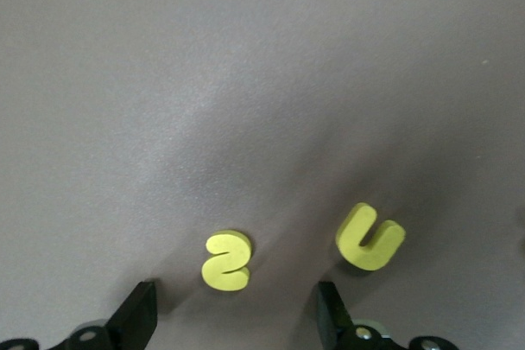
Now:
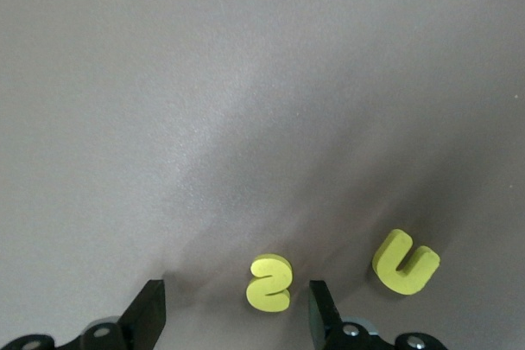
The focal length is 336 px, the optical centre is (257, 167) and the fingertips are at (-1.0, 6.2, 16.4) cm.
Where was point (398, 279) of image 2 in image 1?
[361, 254]
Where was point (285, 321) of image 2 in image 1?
[245, 301]
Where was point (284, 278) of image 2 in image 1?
[242, 255]
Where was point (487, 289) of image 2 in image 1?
[453, 263]
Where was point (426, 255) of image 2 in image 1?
[390, 229]
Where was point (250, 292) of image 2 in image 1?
[206, 270]
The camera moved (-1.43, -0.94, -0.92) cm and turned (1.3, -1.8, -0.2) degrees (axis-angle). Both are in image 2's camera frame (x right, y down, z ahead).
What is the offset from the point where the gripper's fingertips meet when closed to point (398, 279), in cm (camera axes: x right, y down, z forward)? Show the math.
Match in image 1: (361, 254)
Lens distortion: small
Without the rotation = (361, 254) rotated by (-1.3, 1.8, 0.2) degrees = (373, 264)
Disparity in x = 373 - 398 = -25 px
Pixels from centre = 373 - 257 = 116 px
Depth = (focal length · move right - pixels from centre · move ahead) / disparity = (336 · (-1.43) - 116 · (-0.92)) / (-25) = (-480.48 - (-106.72)) / (-25) = -373.76 / (-25) = 15.0 cm
Right of the camera = (x - centre x) · depth / focal length = (398 - 257) · 15.0 / 336 = 6.3 cm
Down from the camera = (y - centre y) · depth / focal length = (279 - 167) · 15.0 / 336 = 5.0 cm
Offset = (right, down, depth) - fingertips = (6.3, 5.0, 15.0) - (-1.0, 6.2, 16.4) = (7.3, -1.2, -1.4) cm
Is that point where the fingertips would close? no
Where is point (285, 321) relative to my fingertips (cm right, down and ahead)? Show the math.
Match in image 1: (245, 301)
Lens distortion: small
Without the rotation = (245, 301) rotated by (-1.3, 1.8, 0.2) degrees = (255, 310)
Disparity in x = 255 - 285 = -30 px
Pixels from centre = 255 - 257 = -2 px
Depth = (focal length · move right - pixels from centre · move ahead) / disparity = (336 · (-1.43) - (-2) · (-0.92)) / (-30) = (-480.48 - 1.84) / (-30) = -482.32 / (-30) = 16.1 cm
Right of the camera = (x - centre x) · depth / focal length = (285 - 257) · 16.1 / 336 = 1.3 cm
Down from the camera = (y - centre y) · depth / focal length = (321 - 167) · 16.1 / 336 = 7.4 cm
Offset = (right, down, depth) - fingertips = (1.3, 7.4, 16.1) - (-1.0, 6.2, 16.4) = (2.3, 1.2, -0.3) cm
Is that point where the fingertips would close? maybe
